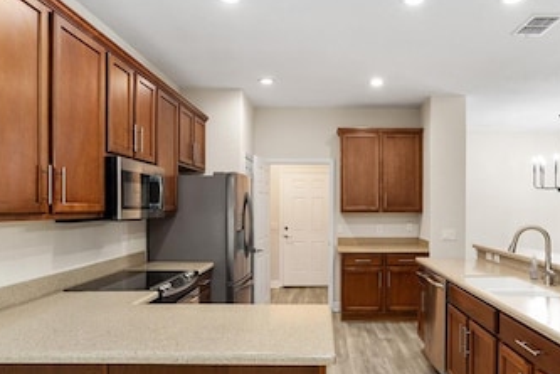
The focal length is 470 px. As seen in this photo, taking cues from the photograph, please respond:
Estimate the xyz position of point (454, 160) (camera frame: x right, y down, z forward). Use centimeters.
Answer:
(211, -31, 540)

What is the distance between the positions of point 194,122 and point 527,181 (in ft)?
19.9

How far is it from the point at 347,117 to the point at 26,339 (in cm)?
497

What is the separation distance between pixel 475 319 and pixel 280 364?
5.46 ft

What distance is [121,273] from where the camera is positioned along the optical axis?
370 cm

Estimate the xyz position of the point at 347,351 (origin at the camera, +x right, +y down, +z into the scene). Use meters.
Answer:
(0.67, 1.60, 4.41)

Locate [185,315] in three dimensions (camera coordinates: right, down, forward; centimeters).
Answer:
(-41, 59, 215)

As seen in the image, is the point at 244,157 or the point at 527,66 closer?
the point at 527,66

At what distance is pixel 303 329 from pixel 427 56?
298 cm

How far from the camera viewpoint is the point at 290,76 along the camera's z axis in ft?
15.8

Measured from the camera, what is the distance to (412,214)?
20.1 ft

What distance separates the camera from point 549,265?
285cm

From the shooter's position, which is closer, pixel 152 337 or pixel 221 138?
pixel 152 337

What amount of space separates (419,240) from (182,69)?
139 inches

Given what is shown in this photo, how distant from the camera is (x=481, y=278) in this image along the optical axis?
10.3ft

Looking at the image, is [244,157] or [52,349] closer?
[52,349]

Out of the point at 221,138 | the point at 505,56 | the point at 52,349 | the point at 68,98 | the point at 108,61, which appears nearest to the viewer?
the point at 52,349

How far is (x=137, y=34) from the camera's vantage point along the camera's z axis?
387cm

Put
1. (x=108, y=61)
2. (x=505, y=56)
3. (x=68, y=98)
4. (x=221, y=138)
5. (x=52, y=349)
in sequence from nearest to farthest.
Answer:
(x=52, y=349)
(x=68, y=98)
(x=108, y=61)
(x=505, y=56)
(x=221, y=138)

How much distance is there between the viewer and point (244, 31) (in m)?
3.61

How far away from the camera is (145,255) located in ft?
14.1

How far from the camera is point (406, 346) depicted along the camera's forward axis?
448 centimetres

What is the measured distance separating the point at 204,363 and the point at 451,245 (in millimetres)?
4450
